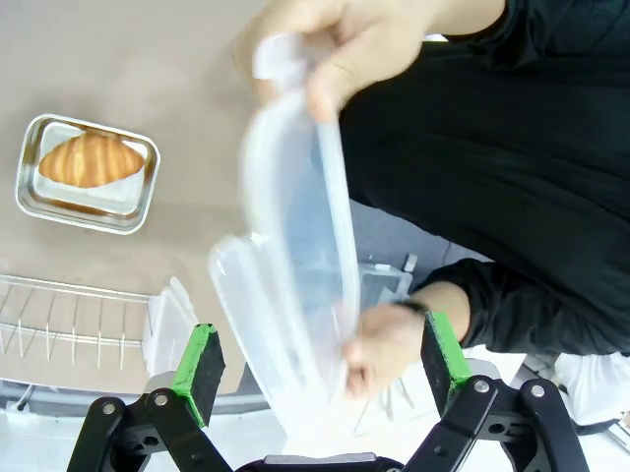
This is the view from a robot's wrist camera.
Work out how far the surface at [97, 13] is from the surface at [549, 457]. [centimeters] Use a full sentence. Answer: The Euclidean distance from the surface at [97, 13] to the surface at [549, 457] measures 56.4 cm.
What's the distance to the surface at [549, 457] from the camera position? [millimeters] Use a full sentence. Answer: The camera sees the surface at [549, 457] at a depth of 61 mm.
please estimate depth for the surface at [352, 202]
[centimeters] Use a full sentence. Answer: Seen from the camera, the surface at [352, 202] lies at a depth of 170.1 cm.
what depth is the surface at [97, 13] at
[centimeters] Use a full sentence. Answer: From where the picture was taken, the surface at [97, 13] is about 33.6 cm away.
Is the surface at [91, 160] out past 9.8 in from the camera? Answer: yes
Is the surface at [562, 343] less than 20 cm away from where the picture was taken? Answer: no
